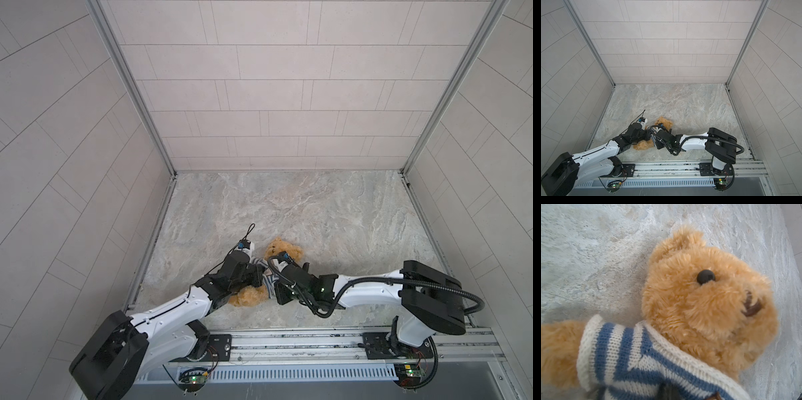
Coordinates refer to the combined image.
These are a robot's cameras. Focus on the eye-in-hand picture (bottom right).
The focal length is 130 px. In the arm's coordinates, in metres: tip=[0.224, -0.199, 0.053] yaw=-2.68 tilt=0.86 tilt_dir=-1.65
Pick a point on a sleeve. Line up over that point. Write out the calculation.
Sleeve: pixel (591, 350)
Spot straight below the gripper: (641, 378)
Error right in the image ≈ -0.049 m
Error up in the image ≈ 0.027 m
Image right, in the arm's axes = (cos(yaw), sin(yaw)) = (cos(-2.68), sin(-2.68)) = (-0.895, -0.445)
Image up, in the arm's axes = (-sin(yaw), cos(yaw)) = (0.445, -0.895)
Move = error right × image right + error up × image up = -0.049 × (-0.895, -0.445) + 0.027 × (0.445, -0.895) = (0.056, -0.002) m
Target = tip + move = (0.224, -0.199) + (0.056, -0.002) = (0.280, -0.201) m
Length of the move = √(0.056² + (-0.002)²) = 0.056 m
Already lined up (within 0.02 m)? 0.056 ≥ 0.02, so no
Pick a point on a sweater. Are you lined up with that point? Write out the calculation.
Sweater: pixel (628, 359)
Spot straight below the gripper: (641, 378)
Error right in the image ≈ -0.028 m
Error up in the image ≈ 0.022 m
Image right, in the arm's axes = (cos(yaw), sin(yaw)) = (cos(-2.68), sin(-2.68)) = (-0.895, -0.445)
Image up, in the arm's axes = (-sin(yaw), cos(yaw)) = (0.445, -0.895)
Move = error right × image right + error up × image up = -0.028 × (-0.895, -0.445) + 0.022 × (0.445, -0.895) = (0.035, -0.007) m
Target = tip + move = (0.224, -0.199) + (0.035, -0.007) = (0.259, -0.206) m
Length of the move = √(0.035² + (-0.007)²) = 0.036 m
Lined up (within 0.02 m)? 0.036 ≥ 0.02, so no
